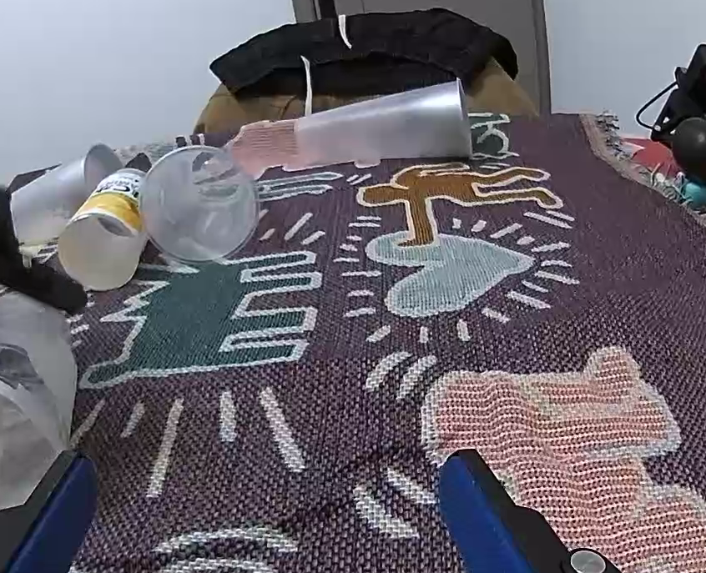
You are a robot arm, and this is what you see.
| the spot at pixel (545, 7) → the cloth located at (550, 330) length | 176 cm |
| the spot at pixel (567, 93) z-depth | 156 cm |
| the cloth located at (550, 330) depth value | 25 cm |
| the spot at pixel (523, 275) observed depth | 31 cm |
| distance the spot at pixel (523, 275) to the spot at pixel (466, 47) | 51 cm |
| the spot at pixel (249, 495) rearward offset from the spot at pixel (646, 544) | 4 cm |
